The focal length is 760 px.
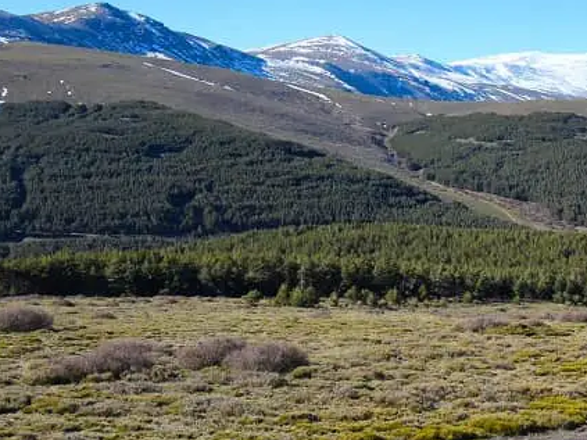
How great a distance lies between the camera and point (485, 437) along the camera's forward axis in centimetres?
2558

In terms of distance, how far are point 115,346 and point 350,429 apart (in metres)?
20.3

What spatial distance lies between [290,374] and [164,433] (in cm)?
1274

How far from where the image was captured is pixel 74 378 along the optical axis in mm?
37722

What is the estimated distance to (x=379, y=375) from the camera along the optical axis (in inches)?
1514

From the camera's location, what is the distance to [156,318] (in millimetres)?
70804

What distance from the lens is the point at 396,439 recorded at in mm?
25247

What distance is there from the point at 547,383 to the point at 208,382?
16150 mm

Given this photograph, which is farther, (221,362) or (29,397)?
(221,362)

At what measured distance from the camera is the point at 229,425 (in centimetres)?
2822

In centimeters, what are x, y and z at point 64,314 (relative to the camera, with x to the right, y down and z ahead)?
(-2043, 863, 7280)

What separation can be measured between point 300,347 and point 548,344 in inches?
697

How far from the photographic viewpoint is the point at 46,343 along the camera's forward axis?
166ft

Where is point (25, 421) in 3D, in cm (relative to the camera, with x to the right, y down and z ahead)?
(-947, 727, 2904)

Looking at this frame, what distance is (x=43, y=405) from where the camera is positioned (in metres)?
31.3

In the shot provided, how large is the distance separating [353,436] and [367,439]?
512 mm

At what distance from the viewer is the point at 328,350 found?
4812cm

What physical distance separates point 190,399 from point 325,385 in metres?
6.60

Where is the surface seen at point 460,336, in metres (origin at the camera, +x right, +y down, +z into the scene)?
(12.87, 8.98, 57.24)
